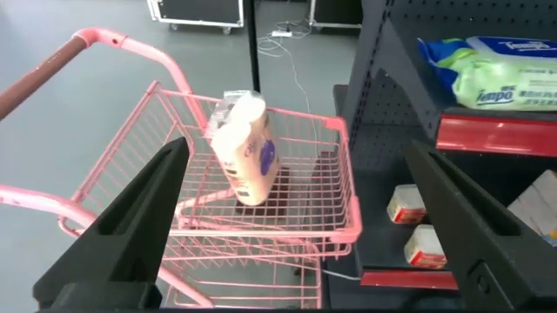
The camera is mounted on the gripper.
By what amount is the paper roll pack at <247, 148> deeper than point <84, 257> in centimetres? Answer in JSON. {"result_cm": 47.9}
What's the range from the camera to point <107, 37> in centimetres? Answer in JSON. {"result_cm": 61.1}
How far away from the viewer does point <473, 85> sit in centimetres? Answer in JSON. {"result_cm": 29.9}
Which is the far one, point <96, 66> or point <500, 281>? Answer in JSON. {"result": "point <96, 66>"}
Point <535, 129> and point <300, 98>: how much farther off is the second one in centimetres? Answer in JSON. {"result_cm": 167.0}
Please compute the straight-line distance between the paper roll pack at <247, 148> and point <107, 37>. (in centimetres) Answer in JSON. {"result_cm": 39.2}
